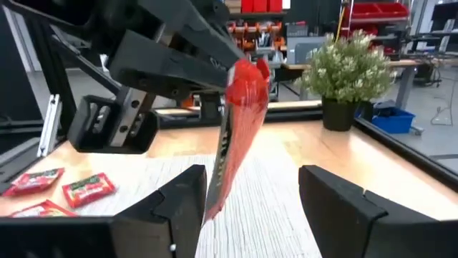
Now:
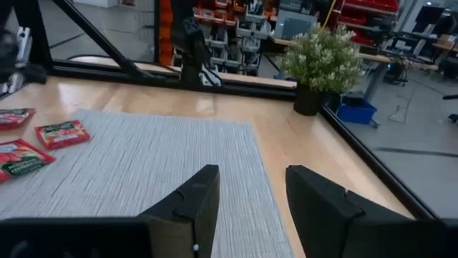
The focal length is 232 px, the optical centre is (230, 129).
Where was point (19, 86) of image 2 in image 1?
[51, 149]
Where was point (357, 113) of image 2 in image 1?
[393, 123]
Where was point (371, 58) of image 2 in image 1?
[394, 64]
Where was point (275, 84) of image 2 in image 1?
[299, 105]
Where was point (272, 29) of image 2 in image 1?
[284, 57]
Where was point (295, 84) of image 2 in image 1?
[319, 101]
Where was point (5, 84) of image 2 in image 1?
[39, 149]
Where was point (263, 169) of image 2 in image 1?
hidden
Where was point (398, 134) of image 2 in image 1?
[448, 138]
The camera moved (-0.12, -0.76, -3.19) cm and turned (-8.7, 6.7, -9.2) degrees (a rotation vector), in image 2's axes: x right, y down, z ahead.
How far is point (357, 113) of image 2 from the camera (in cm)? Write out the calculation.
Match in image 1: (393, 123)
Lens distortion: small
With the camera's turn undone = (393, 123) rotated by (8.7, -6.7, 9.2) degrees = (358, 112)
Parallax in x = 358 − 357 = 1 px, too small to triangulate
Estimated depth ≈ 246.9 cm
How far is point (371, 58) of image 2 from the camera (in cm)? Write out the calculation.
Match in image 1: (394, 64)
Lens distortion: small
With the camera's turn undone = (394, 64) rotated by (8.7, -6.7, 9.2) degrees = (373, 56)
Parallax in x = 373 − 371 = 2 px, too small to triangulate
Estimated depth ≈ 229.5 cm
